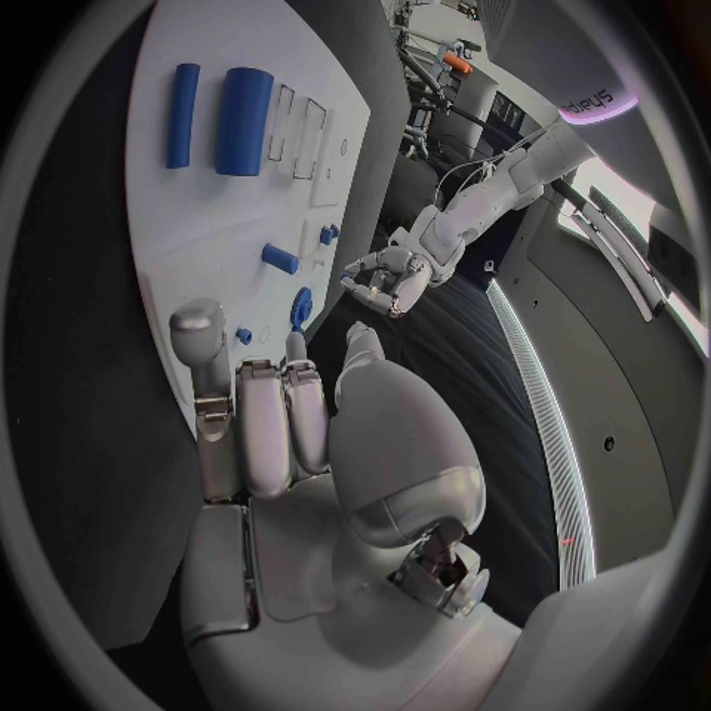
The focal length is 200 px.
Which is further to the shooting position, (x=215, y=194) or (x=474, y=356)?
(x=474, y=356)

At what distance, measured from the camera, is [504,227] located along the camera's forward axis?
249.2cm

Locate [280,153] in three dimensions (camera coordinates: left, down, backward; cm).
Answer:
(6.1, -14.3, -13.6)

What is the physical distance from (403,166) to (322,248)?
1.314m

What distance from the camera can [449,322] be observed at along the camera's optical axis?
161.1 centimetres

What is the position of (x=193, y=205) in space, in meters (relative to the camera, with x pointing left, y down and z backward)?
(0.103, -0.079, -0.093)

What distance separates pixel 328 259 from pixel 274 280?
198 mm

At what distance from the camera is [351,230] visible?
49.4cm

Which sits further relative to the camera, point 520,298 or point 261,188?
point 520,298

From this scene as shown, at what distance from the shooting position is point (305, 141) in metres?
0.159

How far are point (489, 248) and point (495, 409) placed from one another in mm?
2747

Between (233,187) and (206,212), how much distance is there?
0.093ft

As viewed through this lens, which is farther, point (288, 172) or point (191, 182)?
point (288, 172)

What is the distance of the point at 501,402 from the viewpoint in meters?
1.256

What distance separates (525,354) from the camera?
173.7cm

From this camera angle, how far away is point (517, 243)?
2.384m

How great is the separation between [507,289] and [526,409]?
1860 mm

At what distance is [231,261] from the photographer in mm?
140

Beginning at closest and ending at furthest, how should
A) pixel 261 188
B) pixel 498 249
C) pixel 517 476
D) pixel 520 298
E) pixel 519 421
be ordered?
pixel 261 188, pixel 517 476, pixel 519 421, pixel 520 298, pixel 498 249

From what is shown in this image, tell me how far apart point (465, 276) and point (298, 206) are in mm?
3781

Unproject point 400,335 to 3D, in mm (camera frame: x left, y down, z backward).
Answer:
(-313, -97, -1203)

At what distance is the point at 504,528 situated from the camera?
0.674 meters

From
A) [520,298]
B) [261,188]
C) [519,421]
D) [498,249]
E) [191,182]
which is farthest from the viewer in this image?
[498,249]
